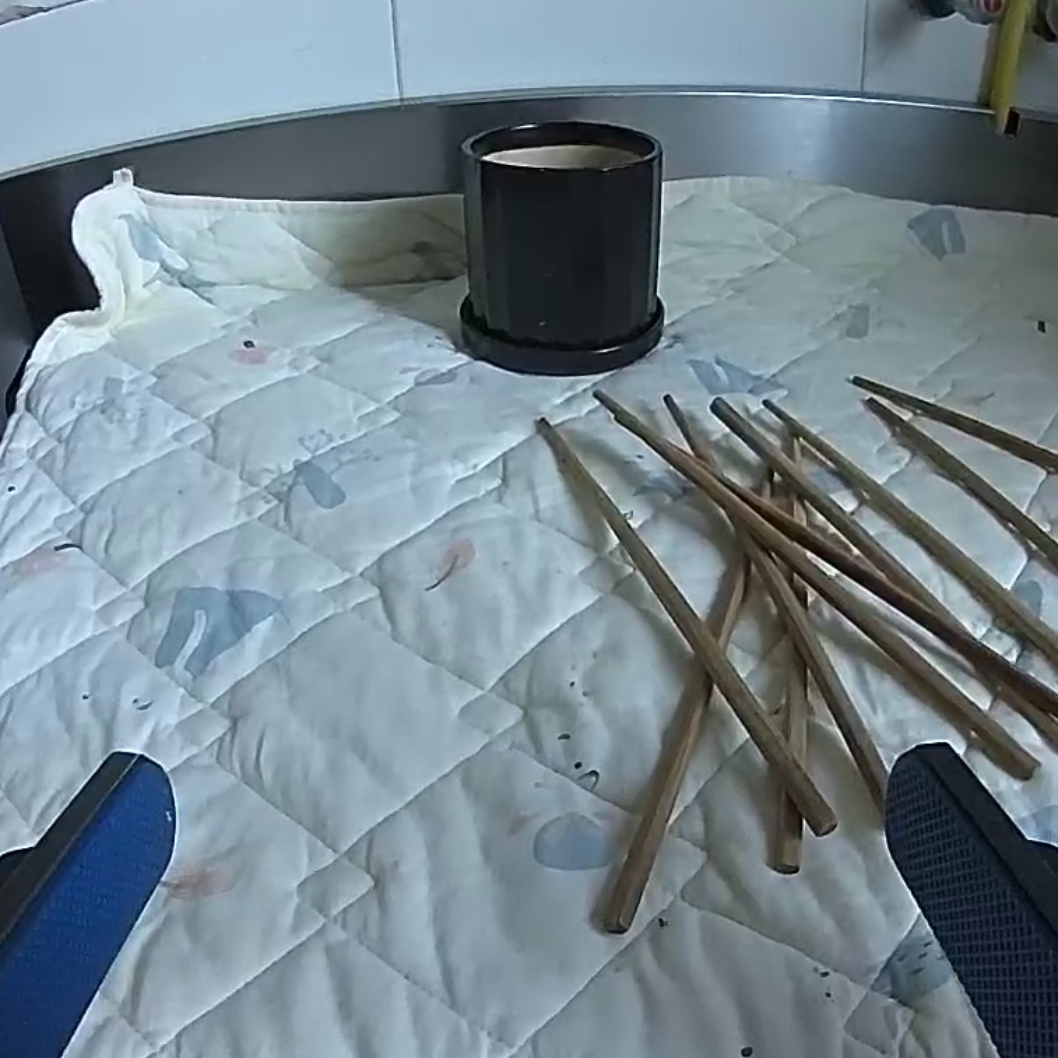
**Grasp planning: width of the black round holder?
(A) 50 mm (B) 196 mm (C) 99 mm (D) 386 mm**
(C) 99 mm

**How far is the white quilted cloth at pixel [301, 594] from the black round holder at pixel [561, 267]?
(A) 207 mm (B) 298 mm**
(A) 207 mm

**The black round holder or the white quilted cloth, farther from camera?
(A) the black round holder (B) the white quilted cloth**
(A) the black round holder

